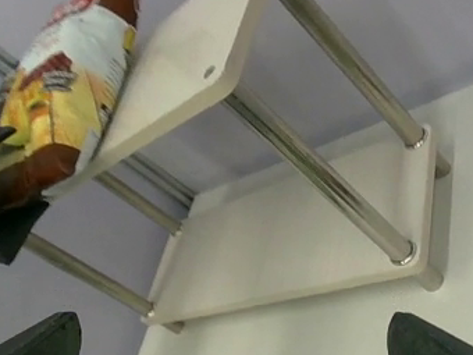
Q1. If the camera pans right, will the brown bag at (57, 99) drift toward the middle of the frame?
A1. no

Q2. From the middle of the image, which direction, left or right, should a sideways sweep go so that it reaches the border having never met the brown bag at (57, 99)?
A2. right

